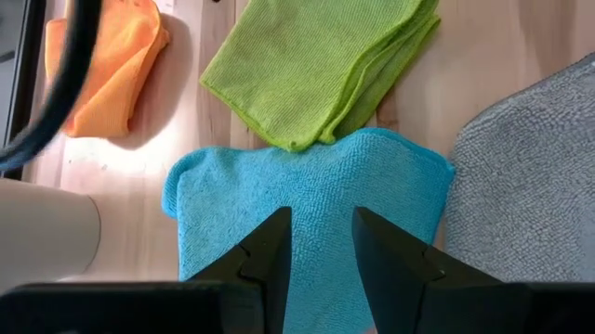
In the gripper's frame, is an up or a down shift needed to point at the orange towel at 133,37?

up

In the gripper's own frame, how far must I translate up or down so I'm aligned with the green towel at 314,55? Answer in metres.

up: 0.059 m

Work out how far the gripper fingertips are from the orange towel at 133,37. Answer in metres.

around 0.319 m

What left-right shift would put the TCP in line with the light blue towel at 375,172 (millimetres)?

right: 32 mm

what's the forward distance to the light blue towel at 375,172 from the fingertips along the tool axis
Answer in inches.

around 2.4 in

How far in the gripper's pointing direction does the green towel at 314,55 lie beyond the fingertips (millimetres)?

around 133 mm

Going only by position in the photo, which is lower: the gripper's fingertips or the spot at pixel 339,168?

the gripper's fingertips

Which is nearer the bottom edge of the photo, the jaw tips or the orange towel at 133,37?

the jaw tips

